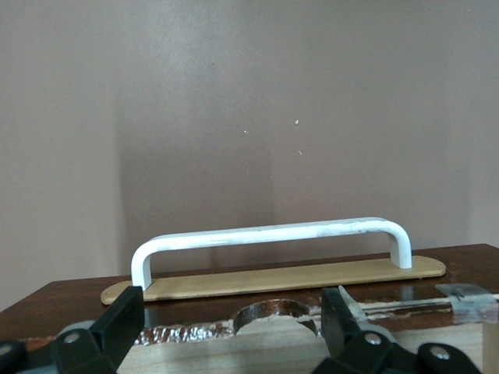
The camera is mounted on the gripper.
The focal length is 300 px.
From the wrist camera view, how far is the white handle at column 263, row 234 from the fingertips? Answer in mm.
Answer:
46 mm
